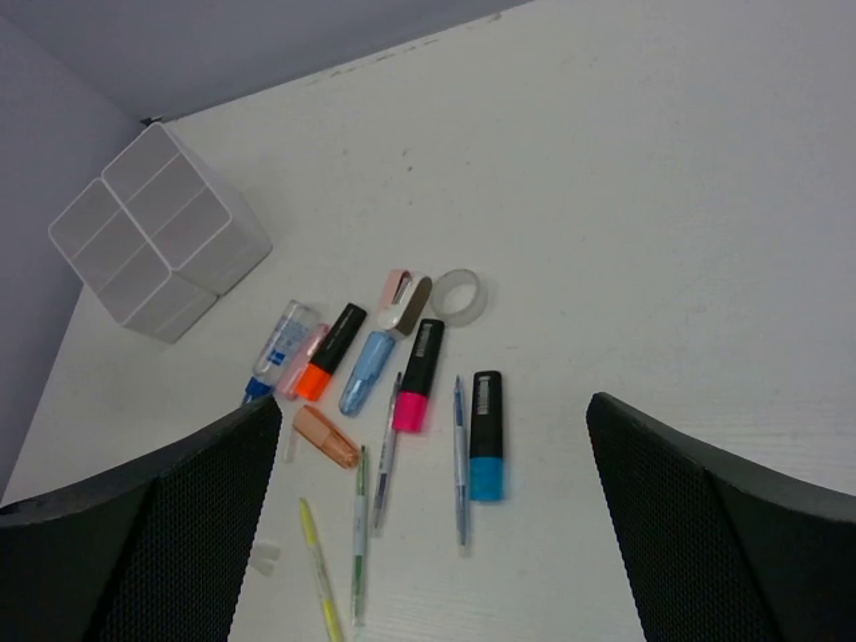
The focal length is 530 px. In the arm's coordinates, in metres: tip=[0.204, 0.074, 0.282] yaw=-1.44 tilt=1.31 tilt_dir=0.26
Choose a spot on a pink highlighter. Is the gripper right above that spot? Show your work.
Pink highlighter: at (411, 404)
Spot straight below the gripper: (609, 490)
Error right in the picture ≈ -0.155 m
Error up in the picture ≈ 0.079 m
Picture right, in the arm's axes = (cos(yaw), sin(yaw)) = (cos(-1.44), sin(-1.44)) = (0.130, -0.991)
Picture up, in the arm's axes = (-sin(yaw), cos(yaw)) = (0.991, 0.130)
Move = error right × picture right + error up × picture up = -0.155 × (0.130, -0.991) + 0.079 × (0.991, 0.130) = (0.058, 0.164) m
Target = tip + move = (0.204, 0.074) + (0.058, 0.164) = (0.262, 0.238) m
Distance to move = √(0.058² + 0.164²) = 0.174 m
Lined up (within 0.02 m)? 0.174 ≥ 0.02, so no
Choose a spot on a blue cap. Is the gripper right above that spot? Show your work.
Blue cap: at (486, 468)
Spot straight below the gripper: (609, 490)
Error right in the picture ≈ -0.088 m
Error up in the picture ≈ 0.020 m
Picture right, in the arm's axes = (cos(yaw), sin(yaw)) = (cos(-1.44), sin(-1.44)) = (0.130, -0.991)
Picture up, in the arm's axes = (-sin(yaw), cos(yaw)) = (0.991, 0.130)
Move = error right × picture right + error up × picture up = -0.088 × (0.130, -0.991) + 0.020 × (0.991, 0.130) = (0.008, 0.090) m
Target = tip + move = (0.204, 0.074) + (0.008, 0.090) = (0.212, 0.164) m
Distance to move = √(0.008² + 0.090²) = 0.090 m
Lined up (within 0.02 m)? 0.090 ≥ 0.02, so no
